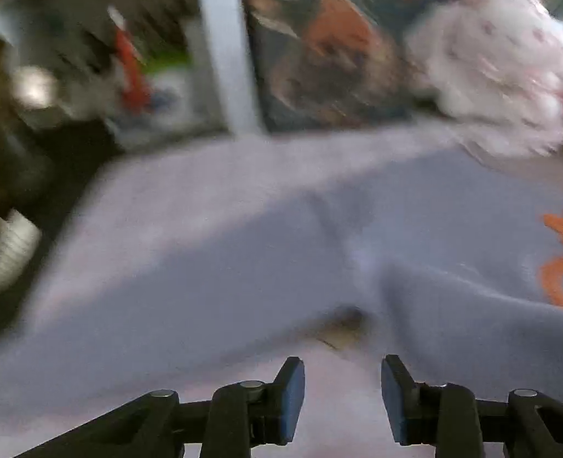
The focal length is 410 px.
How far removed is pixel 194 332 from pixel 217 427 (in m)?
0.184

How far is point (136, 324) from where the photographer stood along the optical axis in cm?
27.2

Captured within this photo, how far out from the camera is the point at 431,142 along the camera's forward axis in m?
0.410

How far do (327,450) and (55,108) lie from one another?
58.0cm

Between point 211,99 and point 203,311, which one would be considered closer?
point 203,311

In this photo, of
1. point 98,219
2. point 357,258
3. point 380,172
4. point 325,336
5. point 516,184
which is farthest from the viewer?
point 98,219

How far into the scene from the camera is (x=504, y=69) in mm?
389

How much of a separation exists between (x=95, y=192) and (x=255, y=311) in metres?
0.309

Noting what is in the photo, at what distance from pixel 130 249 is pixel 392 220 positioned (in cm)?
22.4

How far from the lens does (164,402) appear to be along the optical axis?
3.51 inches

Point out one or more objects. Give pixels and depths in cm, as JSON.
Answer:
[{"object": "pink plush toy", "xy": [500, 64], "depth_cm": 38.8}]

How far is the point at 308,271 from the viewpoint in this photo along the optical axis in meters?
0.281

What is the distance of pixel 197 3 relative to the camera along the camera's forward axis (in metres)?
0.605

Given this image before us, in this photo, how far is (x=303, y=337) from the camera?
9.28 inches

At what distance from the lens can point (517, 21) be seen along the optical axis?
357 mm

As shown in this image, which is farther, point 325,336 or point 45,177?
point 45,177

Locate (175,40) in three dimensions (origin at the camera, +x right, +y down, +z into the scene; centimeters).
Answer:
(-18.0, -30.6, 60.3)

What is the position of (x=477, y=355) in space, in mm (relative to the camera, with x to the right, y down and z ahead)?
(91, 59, 170)
